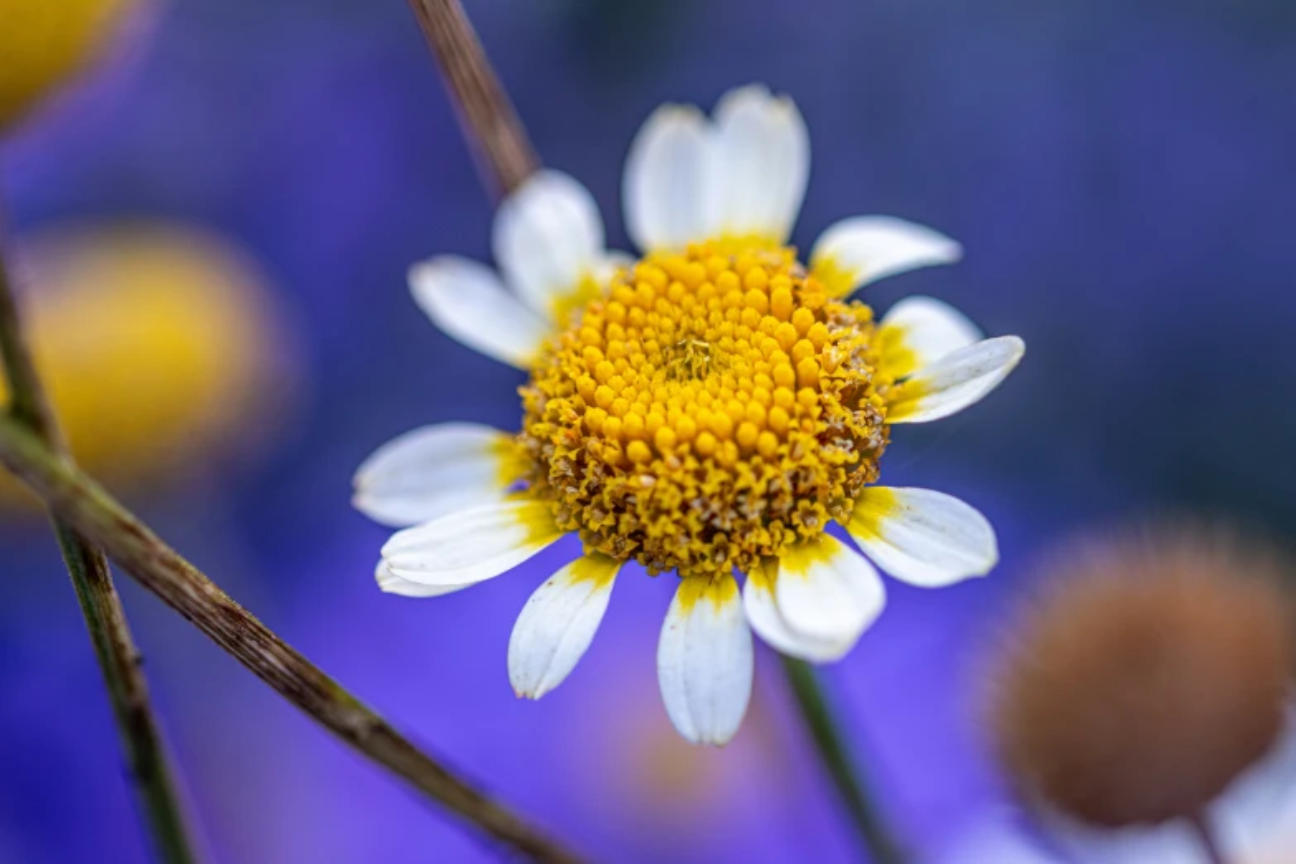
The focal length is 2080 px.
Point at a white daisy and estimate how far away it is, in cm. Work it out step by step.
Location: (689, 414)
Opposite edges: (401, 593), (932, 230)
Size in the image = sqrt((932 - 401)**2 + (593 - 230)**2) = 643 px
Actual size ~ 2.1 cm
Distance = focal length * actual size / size in the image = 2080 * 2.1 / 643 = 6.8 cm
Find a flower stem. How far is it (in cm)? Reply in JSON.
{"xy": [841, 763], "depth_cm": 7.5}
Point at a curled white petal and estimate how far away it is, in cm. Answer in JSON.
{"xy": [472, 543], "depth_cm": 6.6}
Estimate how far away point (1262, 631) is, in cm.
8.2
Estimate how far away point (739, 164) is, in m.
0.076
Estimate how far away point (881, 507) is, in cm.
6.5
